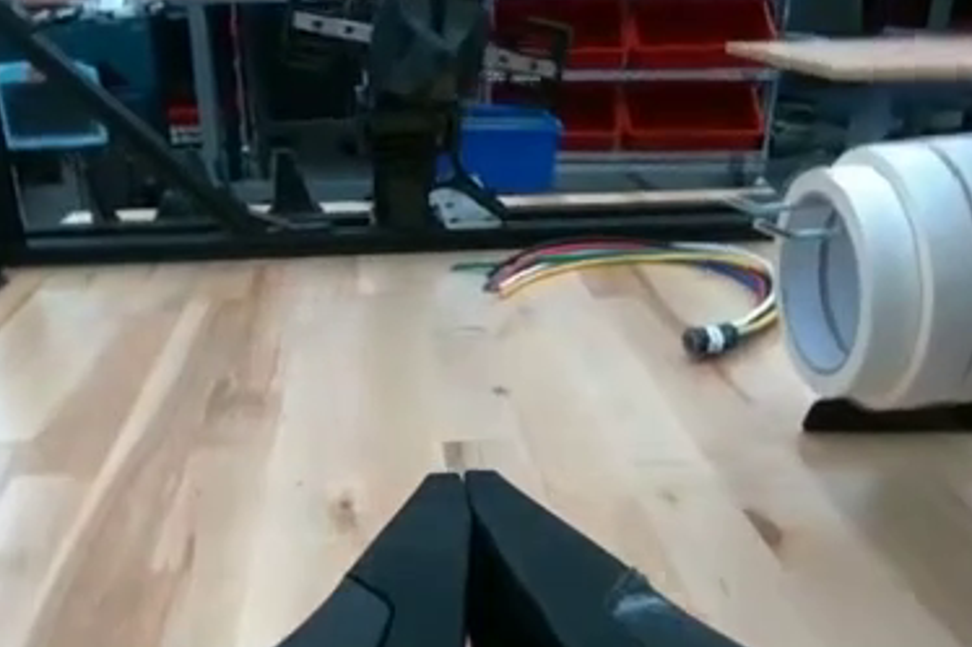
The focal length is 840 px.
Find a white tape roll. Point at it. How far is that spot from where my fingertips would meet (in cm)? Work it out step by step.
Where the fingertips would meet: pixel (459, 499), depth ≈ 10.9 cm
White tape roll: pixel (926, 183), depth ≈ 32.5 cm
Forward = object depth - fingertip depth = 32.5 - 10.9 = 21.6 cm
Right of the fingertips ≈ 20.3 cm
Down from the fingertips ≈ -8.6 cm
Distance = sqrt(forward^2 + right^2 + down^2) = sqrt(21.6^2 + 20.3^2 + (-8.6)^2) = 30.9 cm
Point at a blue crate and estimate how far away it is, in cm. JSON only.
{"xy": [510, 133], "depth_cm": 260.5}
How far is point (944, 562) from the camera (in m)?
0.346
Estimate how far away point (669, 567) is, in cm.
35.0
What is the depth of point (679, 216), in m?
0.759
